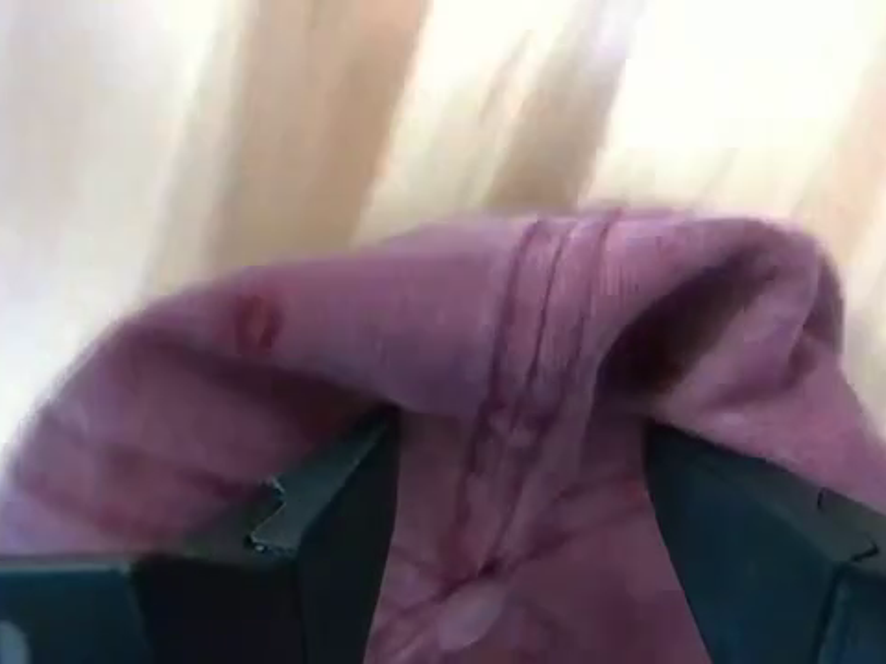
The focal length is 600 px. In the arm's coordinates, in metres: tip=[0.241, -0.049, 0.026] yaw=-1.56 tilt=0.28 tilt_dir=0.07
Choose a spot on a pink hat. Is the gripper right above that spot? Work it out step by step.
Pink hat: pixel (515, 351)
Spot straight below the gripper: (537, 442)
Offset right in the image ≈ -0.005 m
Offset up in the image ≈ 0.017 m
Image right, in the arm's axes = (cos(yaw), sin(yaw)) = (cos(-1.56), sin(-1.56)) = (0.011, -1.000)
Image up, in the arm's axes = (-sin(yaw), cos(yaw)) = (1.000, 0.011)
Move = offset right × image right + offset up × image up = -0.005 × (0.011, -1.000) + 0.017 × (1.000, 0.011) = (0.017, 0.005) m
Goal = tip + move = (0.241, -0.049) + (0.017, 0.005) = (0.258, -0.044) m
Length of the move = √(0.017² + 0.005²) = 0.018 m
Lined up (within 0.02 m)? 0.018 < 0.02, so yes
